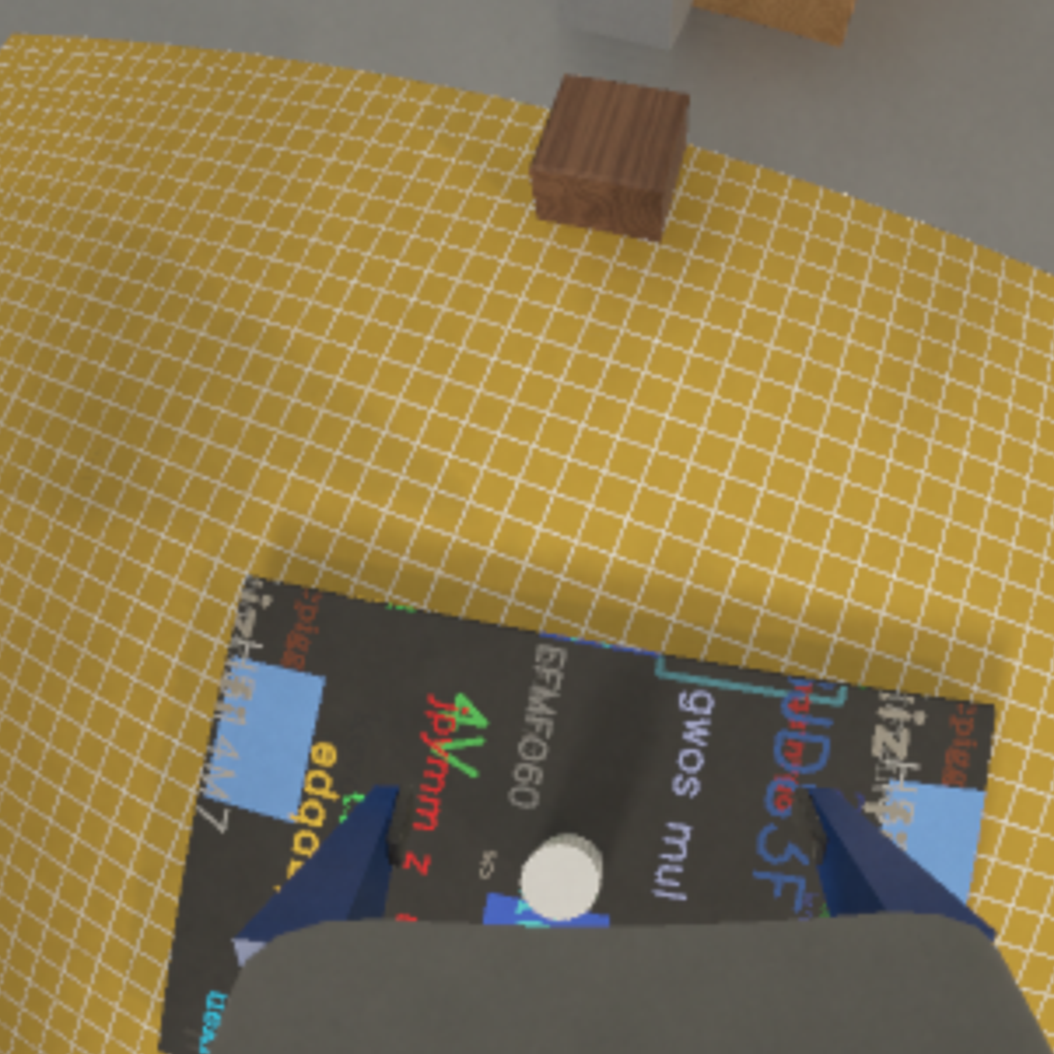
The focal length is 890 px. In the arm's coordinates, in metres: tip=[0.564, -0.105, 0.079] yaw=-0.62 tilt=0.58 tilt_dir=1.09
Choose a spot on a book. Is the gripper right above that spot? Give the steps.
Book: pixel (537, 772)
Where the gripper would land: (610, 792)
Gap right in the image ≈ -0.017 m
Gap up in the image ≈ 0.004 m
Image right, in the arm's axes = (cos(yaw), sin(yaw)) = (cos(-0.62), sin(-0.62)) = (0.814, -0.581)
Image up, in the arm's axes = (-sin(yaw), cos(yaw)) = (0.581, 0.814)
Move = gap right · image right + gap up · image up = -0.017 · (0.814, -0.581) + 0.004 · (0.581, 0.814) = (-0.012, 0.013) m
Target = tip + move = (0.564, -0.105) + (-0.012, 0.013) = (0.552, -0.092) m
Distance to move = √((-0.012)² + 0.013²) = 0.018 m
Lined up (within 0.02 m)? 0.018 < 0.02, so yes
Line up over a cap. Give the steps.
Cap: pixel (562, 877)
Where the gripper would land: (610, 792)
Gap right in the image ≈ -0.008 m
Gap up in the image ≈ -0.017 m
Image right, in the arm's axes = (cos(yaw), sin(yaw)) = (cos(-0.62), sin(-0.62)) = (0.814, -0.581)
Image up, in the arm's axes = (-sin(yaw), cos(yaw)) = (0.581, 0.814)
Move = gap right · image right + gap up · image up = -0.008 · (0.814, -0.581) + (-0.017) · (0.581, 0.814) = (-0.016, -0.009) m
Target = tip + move = (0.564, -0.105) + (-0.016, -0.009) = (0.548, -0.114) m
Distance to move = √((-0.016)² + (-0.009)²) = 0.018 m
Lined up to begin with (within 0.02 m)? 0.018 < 0.02, so yes
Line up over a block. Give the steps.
Block: pixel (611, 155)
Where the gripper would land: (610, 792)
Gap right in the image ≈ 0.001 m
Gap up in the image ≈ 0.158 m
Image right, in the arm's axes = (cos(yaw), sin(yaw)) = (cos(-0.62), sin(-0.62)) = (0.814, -0.581)
Image up, in the arm's axes = (-sin(yaw), cos(yaw)) = (0.581, 0.814)
Move = gap right · image right + gap up · image up = 0.001 · (0.814, -0.581) + 0.158 · (0.581, 0.814) = (0.093, 0.128) m
Target = tip + move = (0.564, -0.105) + (0.093, 0.128) = (0.657, 0.023) m
Distance to move = √(0.093² + 0.128²) = 0.158 m
Lined up to begin with (within 0.02 m)? 0.158 ≥ 0.02, so no
